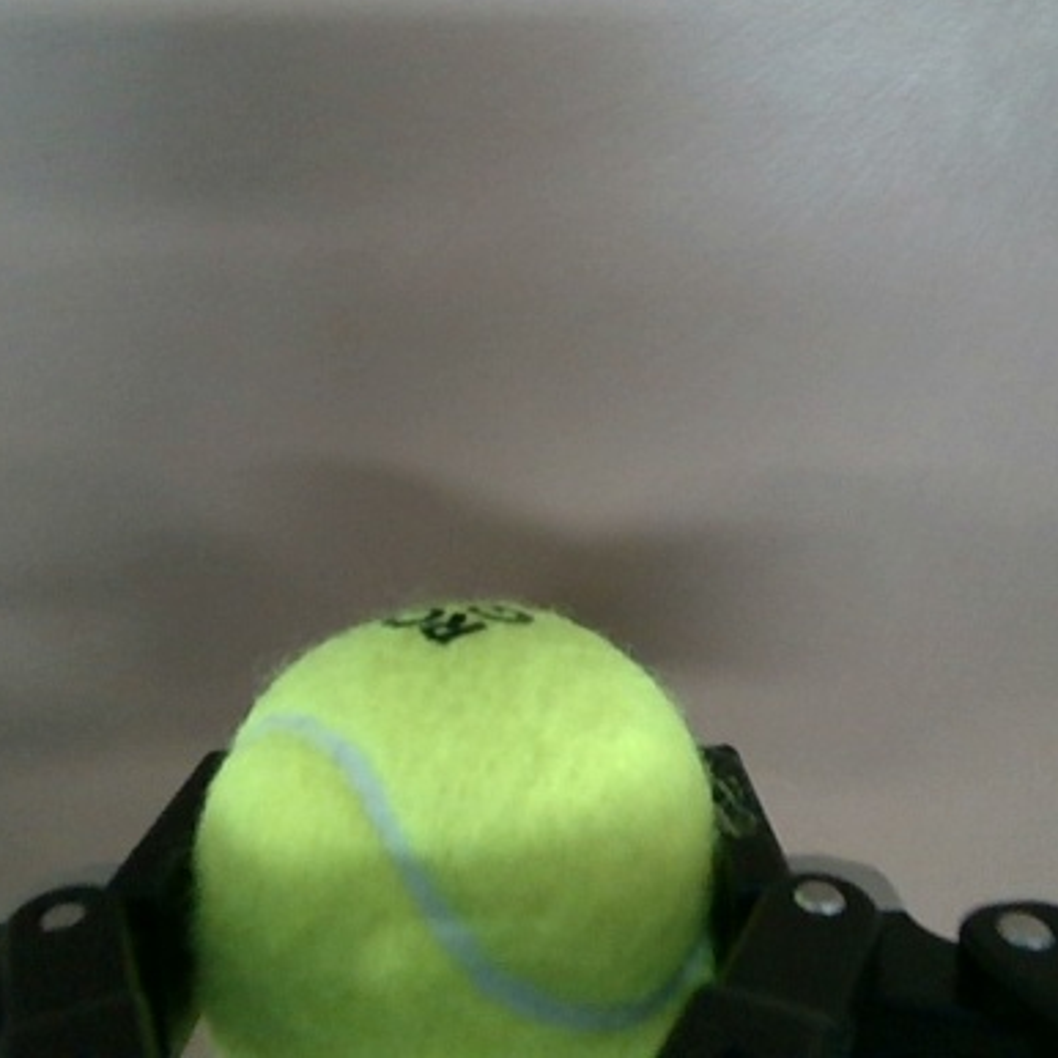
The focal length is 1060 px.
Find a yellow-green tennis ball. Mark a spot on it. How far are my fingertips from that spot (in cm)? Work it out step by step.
Where the fingertips would meet: pixel (471, 790), depth ≈ 16.4 cm
Yellow-green tennis ball: pixel (453, 851), depth ≈ 10.9 cm
Forward = object depth − fingertip depth = 10.9 − 16.4 = -5.5 cm
Right of the fingertips ≈ 0.2 cm
Down from the fingertips ≈ -1.4 cm
Straight-line distance = √(forward² + right² + down²) = √((-5.5)² + 0.2² + (-1.4)²) = 5.7 cm
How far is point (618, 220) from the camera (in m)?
0.182
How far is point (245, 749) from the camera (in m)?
0.124
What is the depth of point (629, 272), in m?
0.184
